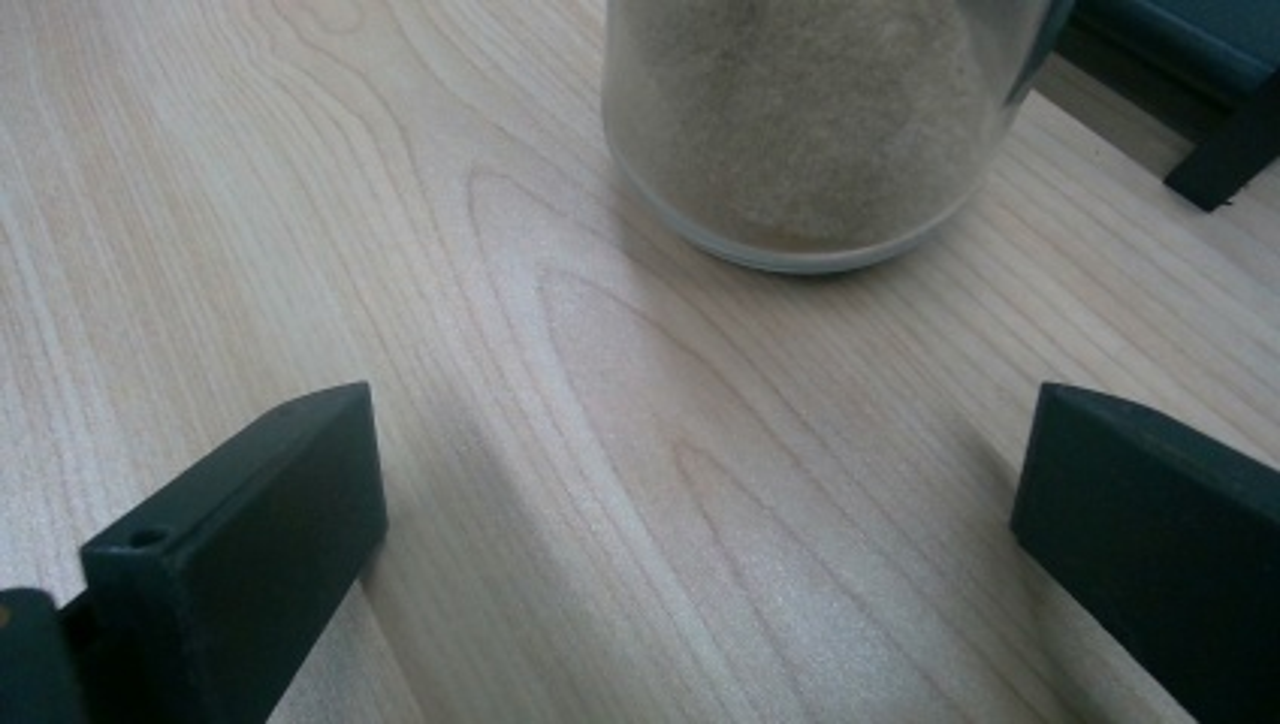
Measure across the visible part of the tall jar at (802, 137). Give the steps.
Real span ≈ 6.6 cm
Edge pixels: (605, 137), (1003, 137)
Span in the image = 1003 - 605 = 398 px
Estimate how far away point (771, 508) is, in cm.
10.3
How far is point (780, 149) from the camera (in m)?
0.10
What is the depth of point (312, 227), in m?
0.13
